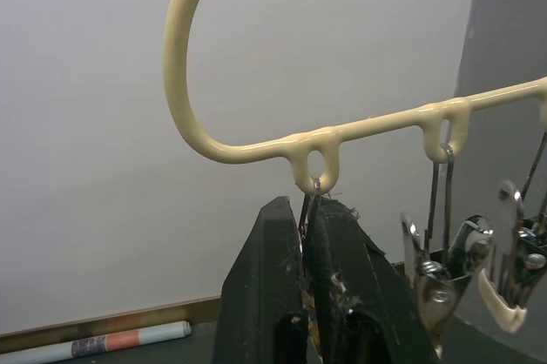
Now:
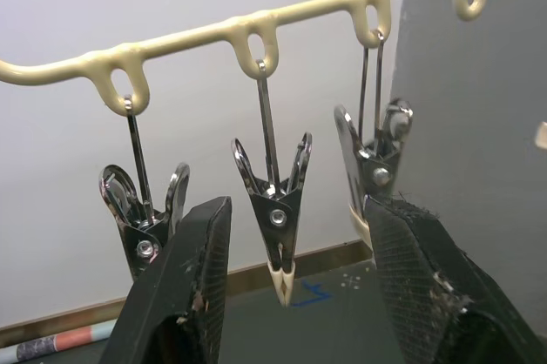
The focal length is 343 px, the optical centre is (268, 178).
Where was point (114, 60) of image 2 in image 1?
moved
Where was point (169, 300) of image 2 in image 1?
on the gripper
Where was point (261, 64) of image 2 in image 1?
moved
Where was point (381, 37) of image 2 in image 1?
moved
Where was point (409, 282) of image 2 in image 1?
on the gripper
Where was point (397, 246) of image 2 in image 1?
on the gripper
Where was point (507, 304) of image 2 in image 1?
on the gripper
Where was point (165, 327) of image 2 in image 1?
on the gripper
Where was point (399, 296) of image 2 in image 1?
on the gripper
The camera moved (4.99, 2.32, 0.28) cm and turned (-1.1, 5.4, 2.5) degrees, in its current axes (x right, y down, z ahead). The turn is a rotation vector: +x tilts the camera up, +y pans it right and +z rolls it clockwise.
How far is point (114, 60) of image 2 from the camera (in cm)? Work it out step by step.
Match in image 1: it moved, so can't triangulate
Depth by eye ≈ 12.0 cm
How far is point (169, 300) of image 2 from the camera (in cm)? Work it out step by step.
Match in image 1: it moves with the camera, so can't triangulate
Depth by eye ≈ 6.1 cm
